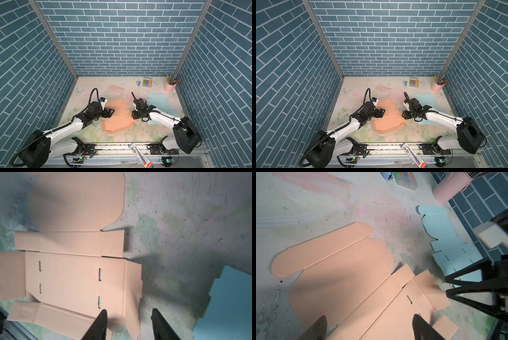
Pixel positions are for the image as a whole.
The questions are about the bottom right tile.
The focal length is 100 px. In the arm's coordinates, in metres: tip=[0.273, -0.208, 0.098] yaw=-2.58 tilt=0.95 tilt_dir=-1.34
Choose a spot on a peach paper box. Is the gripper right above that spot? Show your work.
Peach paper box: pixel (341, 276)
Going straight down, the gripper lands at: (347, 315)
Offset right in the image ~ -0.015 m
Offset up in the image ~ 0.063 m
Image right, in the arm's axes = (cos(yaw), sin(yaw)) = (cos(-2.58), sin(-2.58)) = (-0.846, -0.533)
Image up, in the arm's axes = (-sin(yaw), cos(yaw)) = (0.533, -0.846)
Move = offset right * image right + offset up * image up = -0.015 * (-0.846, -0.533) + 0.063 * (0.533, -0.846) = (0.046, -0.045) m
Goal = tip + move = (0.273, -0.208) + (0.046, -0.045) = (0.319, -0.253) m
Length of the move = sqrt(0.046**2 + (-0.045)**2) = 0.064 m
Lined up (within 0.02 m)? 0.064 >= 0.02, so no
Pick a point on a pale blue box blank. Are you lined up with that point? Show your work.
Pale blue box blank: pixel (435, 227)
Going straight down, the gripper lands at: (347, 315)
Offset right in the image ~ 0.325 m
Offset up in the image ~ 0.278 m
Image right, in the arm's axes = (cos(yaw), sin(yaw)) = (cos(-2.58), sin(-2.58)) = (-0.846, -0.533)
Image up, in the arm's axes = (-sin(yaw), cos(yaw)) = (0.533, -0.846)
Move = offset right * image right + offset up * image up = 0.325 * (-0.846, -0.533) + 0.278 * (0.533, -0.846) = (-0.127, -0.408) m
Goal = tip + move = (0.273, -0.208) + (-0.127, -0.408) = (0.146, -0.616) m
Length of the move = sqrt((-0.127)**2 + (-0.408)**2) = 0.427 m
Lined up (within 0.02 m)? 0.427 >= 0.02, so no
